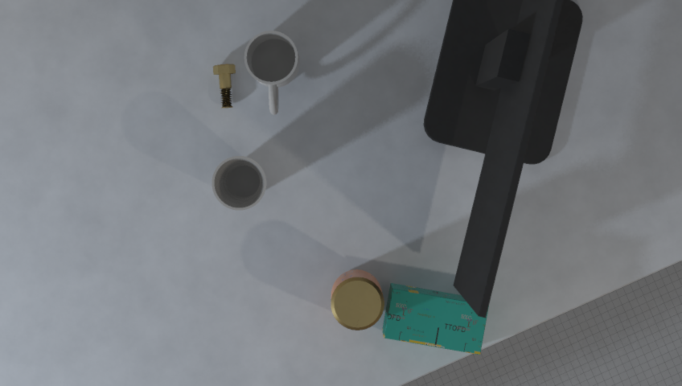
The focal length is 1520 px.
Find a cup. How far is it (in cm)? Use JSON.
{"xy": [239, 182], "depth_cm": 198.6}
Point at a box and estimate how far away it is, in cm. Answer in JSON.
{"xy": [433, 319], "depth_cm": 191.7}
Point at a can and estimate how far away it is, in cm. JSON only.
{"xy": [357, 300], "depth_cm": 187.3}
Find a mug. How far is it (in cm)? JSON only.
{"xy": [272, 63], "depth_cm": 198.2}
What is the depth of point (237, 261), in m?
1.99
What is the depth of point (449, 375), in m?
2.68
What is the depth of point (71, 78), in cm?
198.6
